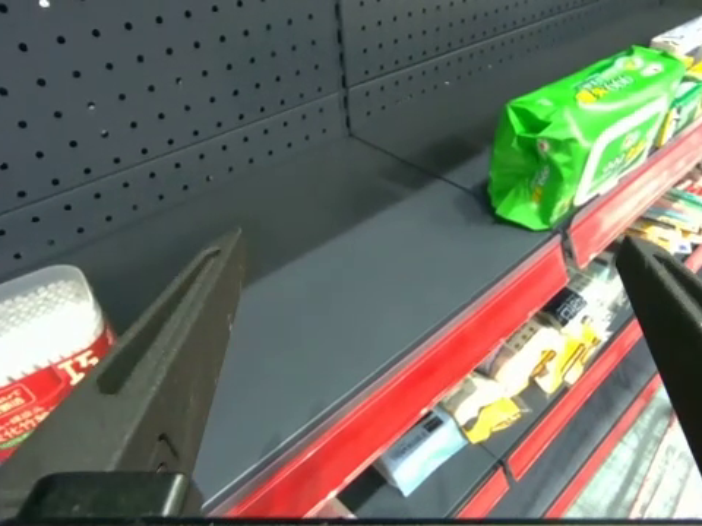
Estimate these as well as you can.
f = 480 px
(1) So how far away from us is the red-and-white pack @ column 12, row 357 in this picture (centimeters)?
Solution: About 26.5cm from the camera.
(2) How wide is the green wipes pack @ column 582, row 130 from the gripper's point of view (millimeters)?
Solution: Close to 107mm.
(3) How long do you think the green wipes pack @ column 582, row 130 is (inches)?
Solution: Around 8.6in long.
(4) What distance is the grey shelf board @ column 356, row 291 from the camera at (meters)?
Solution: Approximately 0.380m.
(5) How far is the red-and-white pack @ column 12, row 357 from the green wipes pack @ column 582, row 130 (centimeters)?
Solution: About 40.2cm, straight-line.
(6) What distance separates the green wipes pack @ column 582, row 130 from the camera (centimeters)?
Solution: The depth is 37.0cm.
